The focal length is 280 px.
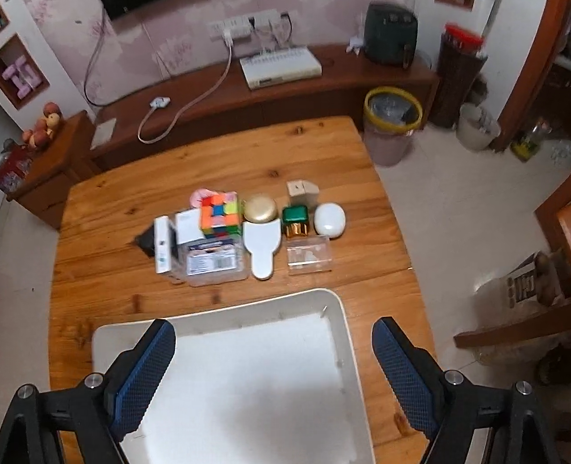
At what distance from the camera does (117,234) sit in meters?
0.43

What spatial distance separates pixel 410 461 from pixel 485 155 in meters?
1.61

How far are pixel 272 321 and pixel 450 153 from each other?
1.41m

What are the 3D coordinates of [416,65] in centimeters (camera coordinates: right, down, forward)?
(65.4, -83.5, 108.0)

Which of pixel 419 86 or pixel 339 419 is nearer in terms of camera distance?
pixel 339 419

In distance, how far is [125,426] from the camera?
5.7cm

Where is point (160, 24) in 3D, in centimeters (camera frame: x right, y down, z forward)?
(-55.1, -95.7, 89.3)

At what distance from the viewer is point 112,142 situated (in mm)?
997

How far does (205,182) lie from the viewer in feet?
1.52

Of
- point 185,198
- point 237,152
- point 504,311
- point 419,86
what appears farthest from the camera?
point 419,86

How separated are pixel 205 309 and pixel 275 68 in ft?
3.44

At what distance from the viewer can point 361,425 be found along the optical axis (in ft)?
0.75

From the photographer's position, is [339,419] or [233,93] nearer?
[339,419]

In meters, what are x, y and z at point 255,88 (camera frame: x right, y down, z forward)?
(-0.116, -0.596, 1.027)

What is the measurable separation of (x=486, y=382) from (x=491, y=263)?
522 mm

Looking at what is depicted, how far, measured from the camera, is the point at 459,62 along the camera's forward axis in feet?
3.04

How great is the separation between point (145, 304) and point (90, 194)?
30.5cm

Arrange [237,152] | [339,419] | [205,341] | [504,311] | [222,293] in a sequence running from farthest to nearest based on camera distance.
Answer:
[504,311] → [237,152] → [222,293] → [205,341] → [339,419]

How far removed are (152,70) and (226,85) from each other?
0.44 m

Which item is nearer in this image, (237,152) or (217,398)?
(217,398)

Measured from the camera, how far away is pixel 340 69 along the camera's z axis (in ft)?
3.50

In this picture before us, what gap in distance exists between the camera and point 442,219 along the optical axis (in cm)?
110.0

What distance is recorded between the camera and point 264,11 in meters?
0.98
